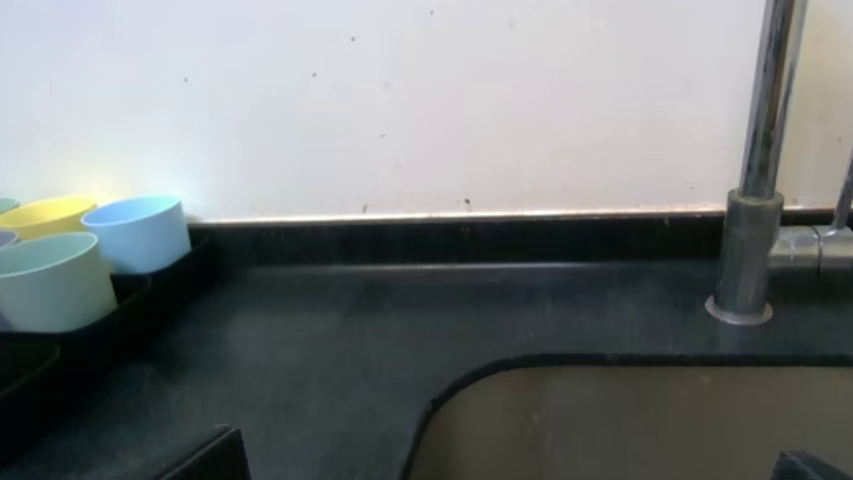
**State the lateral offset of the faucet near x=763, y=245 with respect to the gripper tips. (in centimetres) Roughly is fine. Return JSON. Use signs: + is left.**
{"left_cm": -17}

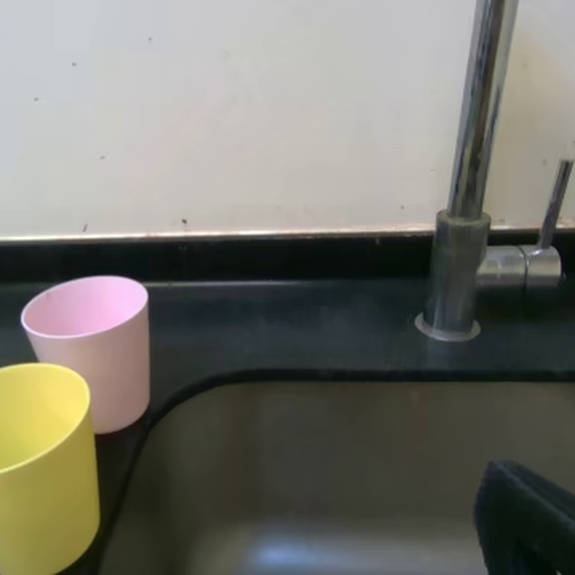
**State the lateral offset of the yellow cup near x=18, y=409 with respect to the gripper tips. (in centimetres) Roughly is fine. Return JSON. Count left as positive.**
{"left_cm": 11}

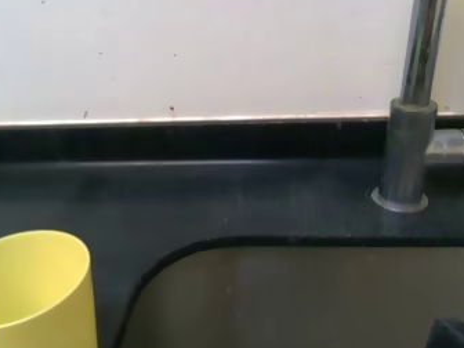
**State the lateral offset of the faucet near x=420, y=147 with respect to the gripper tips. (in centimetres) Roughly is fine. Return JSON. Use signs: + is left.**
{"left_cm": -17}

